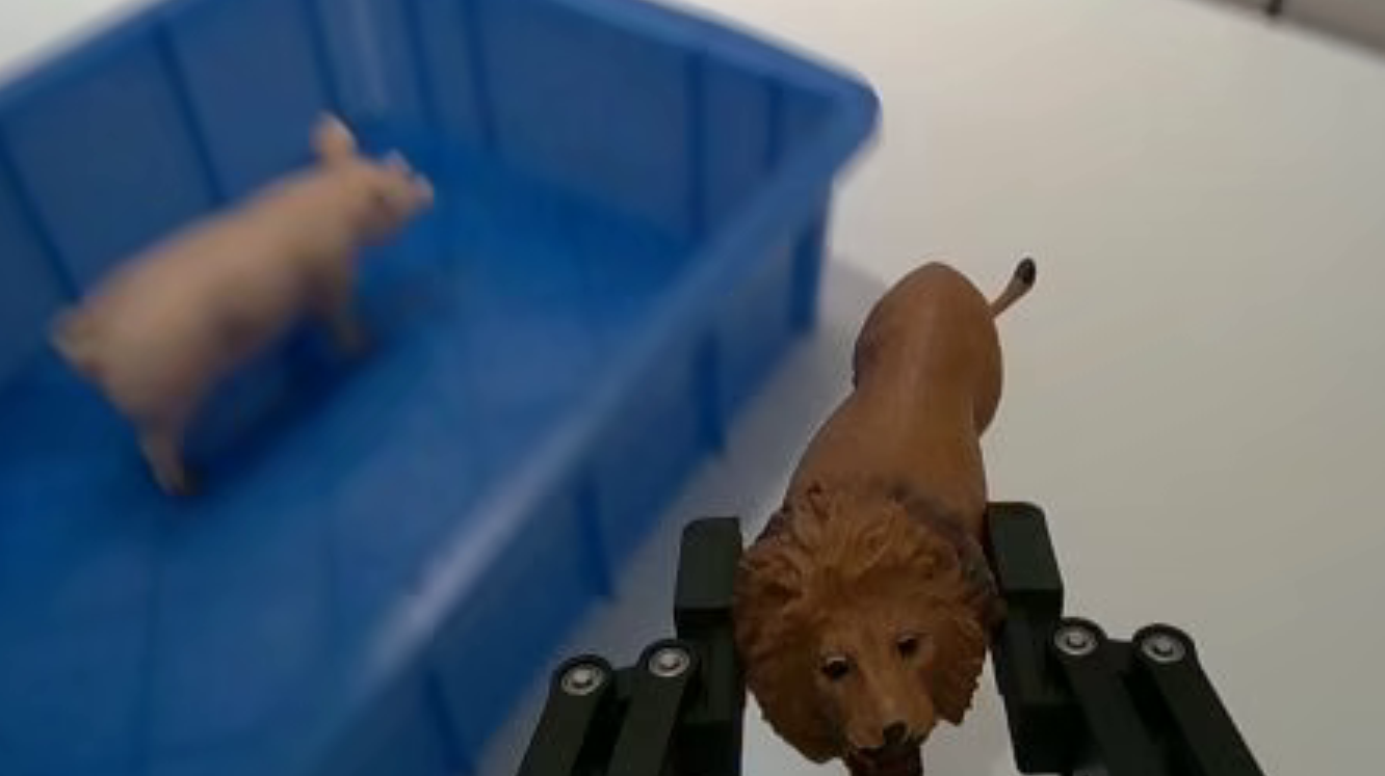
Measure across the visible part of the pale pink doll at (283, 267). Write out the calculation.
Physical size ≈ 8.9 cm
Edges: (115, 407), (408, 164)
Apparent size = √((408 − 115)² + (407 − 164)²) = 381 px
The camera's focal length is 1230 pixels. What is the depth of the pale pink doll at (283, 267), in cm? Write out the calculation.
Depth = focal length × physical size ÷ apparent size = 1230 × 8.9 ÷ 381 = 28.7 cm
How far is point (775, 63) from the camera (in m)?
0.308
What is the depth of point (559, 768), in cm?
13.3
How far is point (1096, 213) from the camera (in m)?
0.387
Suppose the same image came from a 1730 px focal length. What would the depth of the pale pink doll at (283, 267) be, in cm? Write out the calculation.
Depth = focal length × physical size ÷ apparent size = 1730 × 8.9 ÷ 381 = 40.4 cm
